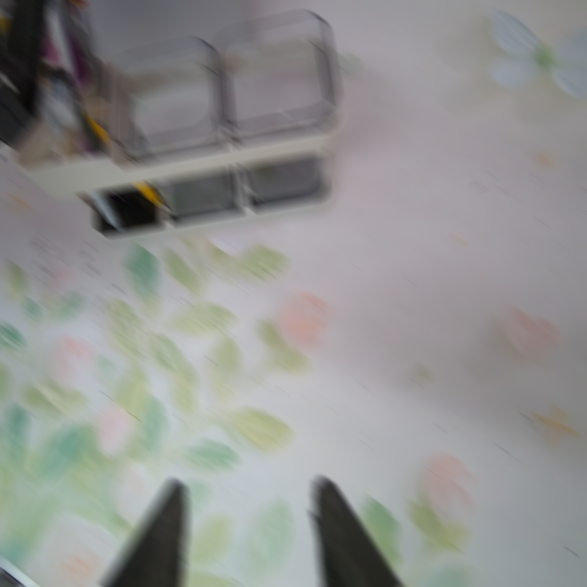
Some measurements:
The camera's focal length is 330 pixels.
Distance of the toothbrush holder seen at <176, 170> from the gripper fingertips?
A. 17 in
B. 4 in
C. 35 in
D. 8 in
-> D
